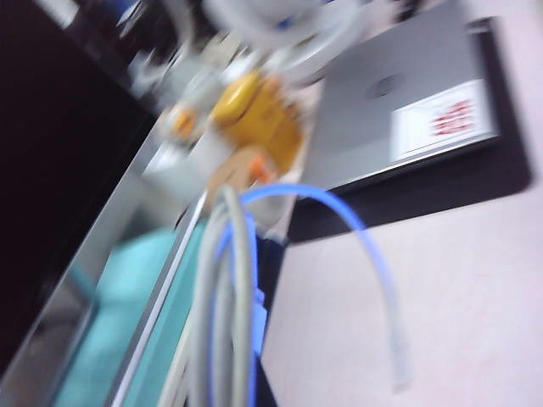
Given the surface at (444, 366) and the counter at (424, 281), return the one farther from the camera.
(A) the counter at (424, 281)
(B) the surface at (444, 366)
=> A
How far does the surface at (477, 117) lie from the point of view of this shot?
(A) 383 mm
(B) 769 mm
=> A
Report the depth difference of the surface at (399, 92) with respect to the surface at (41, 199).
(A) 55 mm
(B) 116 mm
=> B
Which would the camera see as farther away: the surface at (190, 136) or the surface at (350, 388)?
(A) the surface at (190, 136)
(B) the surface at (350, 388)
=> A
Quick one: depth of the surface at (128, 250)?
(A) 923 mm
(B) 512 mm
(C) 1663 mm
(D) 284 mm
=> B
